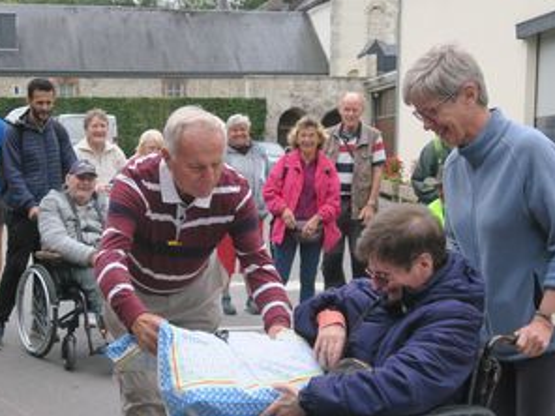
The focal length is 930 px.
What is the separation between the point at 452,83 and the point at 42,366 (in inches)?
179

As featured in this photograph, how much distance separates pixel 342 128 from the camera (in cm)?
874

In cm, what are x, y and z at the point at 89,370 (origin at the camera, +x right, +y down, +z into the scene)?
(-136, 117, 659)

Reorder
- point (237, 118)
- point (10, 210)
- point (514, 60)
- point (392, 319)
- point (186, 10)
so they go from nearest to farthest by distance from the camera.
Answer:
point (392, 319), point (10, 210), point (237, 118), point (514, 60), point (186, 10)

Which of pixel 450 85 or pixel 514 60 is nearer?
pixel 450 85

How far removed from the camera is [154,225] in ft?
11.6

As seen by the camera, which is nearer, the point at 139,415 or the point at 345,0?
the point at 139,415

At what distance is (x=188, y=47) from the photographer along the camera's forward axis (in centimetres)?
5468

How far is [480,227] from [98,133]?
520 centimetres

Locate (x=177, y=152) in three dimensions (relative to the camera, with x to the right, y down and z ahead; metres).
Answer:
(-0.35, -0.19, 3.29)

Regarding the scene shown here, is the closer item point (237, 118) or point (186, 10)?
point (237, 118)

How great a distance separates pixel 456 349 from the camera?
108 inches

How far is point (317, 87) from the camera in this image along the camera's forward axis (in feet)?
170

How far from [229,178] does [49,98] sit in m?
4.41

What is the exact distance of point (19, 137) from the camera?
7643 mm

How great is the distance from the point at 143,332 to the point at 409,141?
2127cm

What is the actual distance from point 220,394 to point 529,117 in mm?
15552

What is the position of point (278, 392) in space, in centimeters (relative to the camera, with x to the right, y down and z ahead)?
(0, 55, 274)

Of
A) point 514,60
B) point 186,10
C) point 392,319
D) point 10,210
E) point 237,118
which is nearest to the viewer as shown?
point 392,319

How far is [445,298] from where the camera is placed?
2842 mm

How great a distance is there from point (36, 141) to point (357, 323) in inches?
204

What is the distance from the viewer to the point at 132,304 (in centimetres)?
318

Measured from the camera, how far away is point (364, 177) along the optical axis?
28.1 feet
